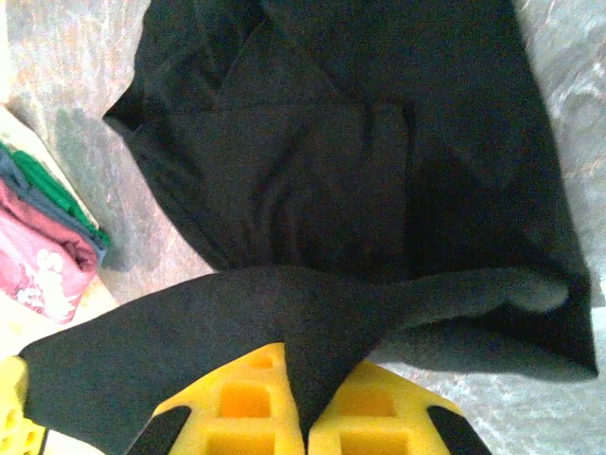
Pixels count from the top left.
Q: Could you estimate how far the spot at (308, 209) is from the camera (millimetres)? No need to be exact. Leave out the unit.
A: 238
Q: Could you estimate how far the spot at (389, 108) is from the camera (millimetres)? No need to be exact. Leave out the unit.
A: 175
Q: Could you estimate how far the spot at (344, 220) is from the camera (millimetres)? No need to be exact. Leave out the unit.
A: 222
